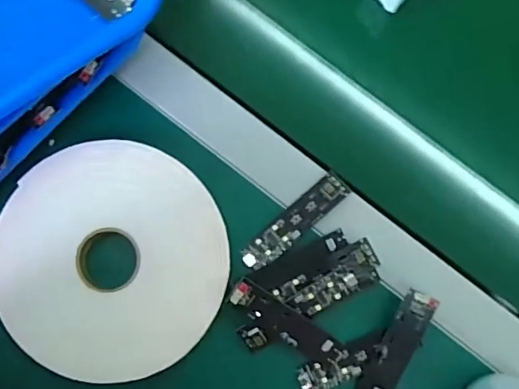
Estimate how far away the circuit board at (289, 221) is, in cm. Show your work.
Edges: (245, 266), (340, 180)
Actual span ≈ 9.6 cm
Span in pixels = sqrt((340 - 245)^2 + (266 - 180)^2) = 128 px
Focal length ≈ 480 px
Distance from the camera = focal length * actual span / span in pixels = 480 * 9.6 / 128 = 36.0 cm
